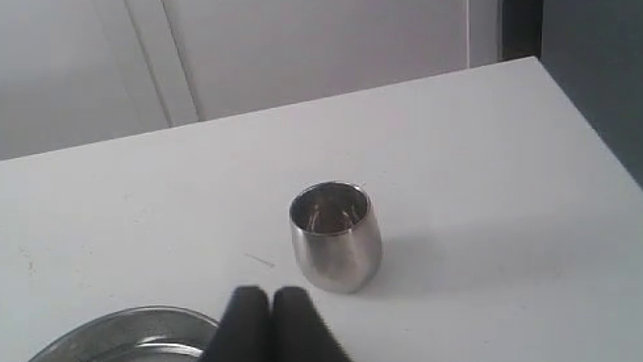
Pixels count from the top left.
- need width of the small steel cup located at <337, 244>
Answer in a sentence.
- The real-world width of the small steel cup located at <337, 244> is close to 2.7 inches.
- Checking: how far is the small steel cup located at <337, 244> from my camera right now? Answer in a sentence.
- The distance between the lens and the small steel cup located at <337, 244> is 20.1 inches.
